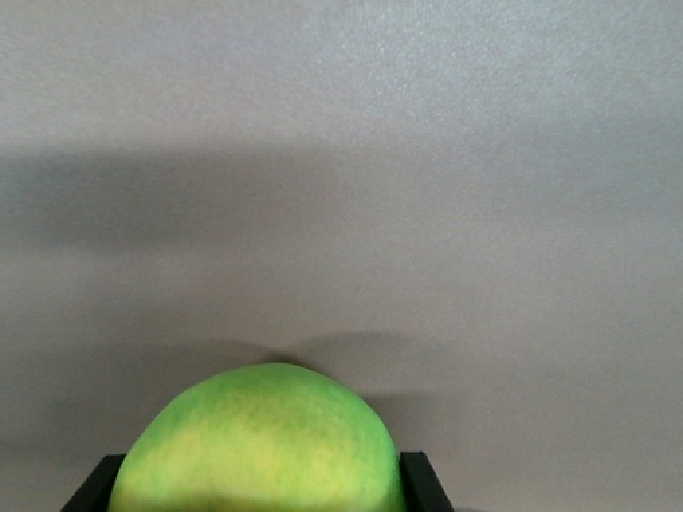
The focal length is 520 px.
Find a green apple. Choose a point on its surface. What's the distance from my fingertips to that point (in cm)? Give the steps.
Where the fingertips would meet: pixel (265, 468), depth ≈ 16.4 cm
Green apple: pixel (256, 491), depth ≈ 10.8 cm
Forward = object depth - fingertip depth = 10.8 - 16.4 = -5.6 cm
Right of the fingertips ≈ 0.2 cm
Down from the fingertips ≈ -1.6 cm
Straight-line distance = √(forward² + right² + down²) = √((-5.6)² + 0.2² + (-1.6)²) = 5.8 cm
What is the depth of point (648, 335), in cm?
17.2
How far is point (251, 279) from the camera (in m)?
0.169
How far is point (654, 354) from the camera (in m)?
0.174
